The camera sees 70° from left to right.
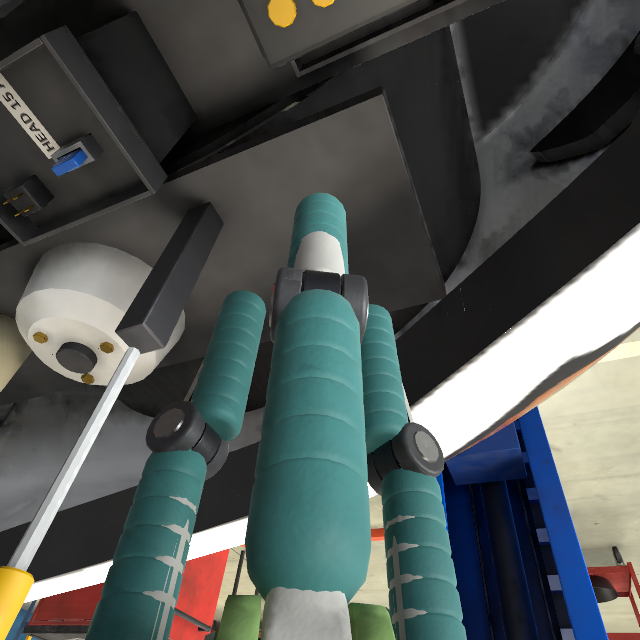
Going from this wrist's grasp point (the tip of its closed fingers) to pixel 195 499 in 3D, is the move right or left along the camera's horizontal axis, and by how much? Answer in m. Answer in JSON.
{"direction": "left", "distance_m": 0.024}

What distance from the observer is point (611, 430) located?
2.19 metres

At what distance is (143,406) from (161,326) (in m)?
0.56

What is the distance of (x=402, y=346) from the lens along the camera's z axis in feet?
1.27

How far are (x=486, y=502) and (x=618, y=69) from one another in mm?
926

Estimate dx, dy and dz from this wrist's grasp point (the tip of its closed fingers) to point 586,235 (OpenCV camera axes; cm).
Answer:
(17.1, -5.0, 15.6)

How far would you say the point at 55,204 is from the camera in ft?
1.59

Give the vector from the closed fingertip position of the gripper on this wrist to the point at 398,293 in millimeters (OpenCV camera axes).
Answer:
(98, -29, 423)

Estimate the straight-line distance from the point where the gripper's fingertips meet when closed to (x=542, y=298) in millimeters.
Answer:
214

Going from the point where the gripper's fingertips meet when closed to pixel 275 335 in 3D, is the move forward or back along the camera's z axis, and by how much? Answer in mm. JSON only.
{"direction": "back", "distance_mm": 58}

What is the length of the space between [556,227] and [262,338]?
41.0 centimetres

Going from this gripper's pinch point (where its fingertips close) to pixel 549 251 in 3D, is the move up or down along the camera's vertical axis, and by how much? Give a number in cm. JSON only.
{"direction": "up", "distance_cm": 4.2}

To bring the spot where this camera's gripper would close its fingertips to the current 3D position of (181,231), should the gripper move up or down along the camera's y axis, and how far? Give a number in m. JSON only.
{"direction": "up", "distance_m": 0.086}

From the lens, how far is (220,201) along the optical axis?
491mm

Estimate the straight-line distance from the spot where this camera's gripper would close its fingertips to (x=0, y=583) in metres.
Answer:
0.23

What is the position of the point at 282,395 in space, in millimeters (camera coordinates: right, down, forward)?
(-5, 10, 59)

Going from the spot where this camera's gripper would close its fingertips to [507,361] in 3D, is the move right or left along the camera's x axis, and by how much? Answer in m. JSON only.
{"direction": "right", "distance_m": 0.135}

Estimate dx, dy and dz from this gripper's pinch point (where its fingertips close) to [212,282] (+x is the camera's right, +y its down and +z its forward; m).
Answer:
(-0.132, -0.043, 0.440)

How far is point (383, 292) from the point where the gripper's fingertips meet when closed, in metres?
0.43

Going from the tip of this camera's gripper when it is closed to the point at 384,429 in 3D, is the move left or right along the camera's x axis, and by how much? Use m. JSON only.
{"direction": "right", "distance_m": 0.018}
